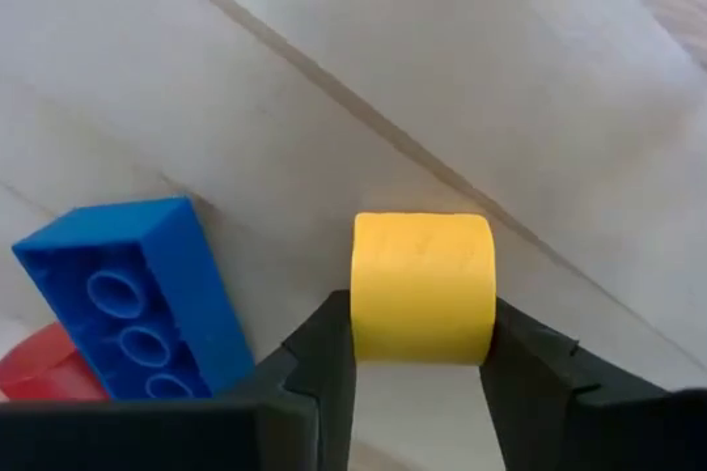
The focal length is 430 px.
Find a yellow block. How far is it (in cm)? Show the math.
Position in the image: (424, 254)
Endpoints: (421, 361), (425, 213)
Size in pixels = √((425 - 421)² + (361 - 213)²) = 148 px
Real size ≈ 3.2 cm
Distance from the camera = focal length · real size / size in pixels = 430 · 3.2 / 148 = 9.3 cm
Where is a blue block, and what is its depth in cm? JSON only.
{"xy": [118, 263], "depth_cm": 8.8}
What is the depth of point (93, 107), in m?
0.096
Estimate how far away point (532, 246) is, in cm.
9.8
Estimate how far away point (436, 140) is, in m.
0.089
